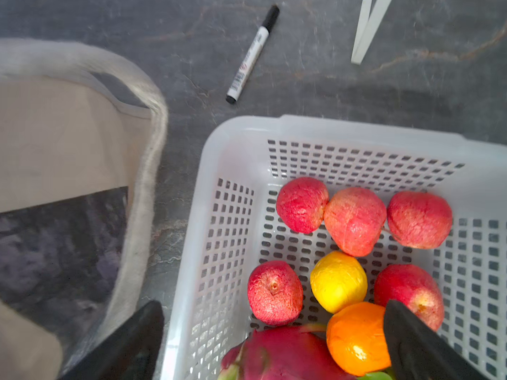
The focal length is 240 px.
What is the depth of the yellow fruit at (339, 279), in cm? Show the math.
Real size ~ 5.2 cm
Edge pixels: (312, 293), (362, 268)
Size in pixels = sqrt((362 - 312)**2 + (293 - 268)**2) = 56 px
Depth = focal length * real size / size in pixels = 240 * 5.2 / 56 = 22.3 cm
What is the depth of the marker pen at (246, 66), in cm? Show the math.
Real size ~ 13.9 cm
Edge pixels: (229, 102), (276, 5)
Size in pixels = sqrt((276 - 229)**2 + (102 - 5)**2) = 108 px
Depth = focal length * real size / size in pixels = 240 * 13.9 / 108 = 30.9 cm
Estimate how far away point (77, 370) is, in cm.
6.2
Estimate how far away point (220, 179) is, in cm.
21.3
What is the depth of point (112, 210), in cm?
20.8
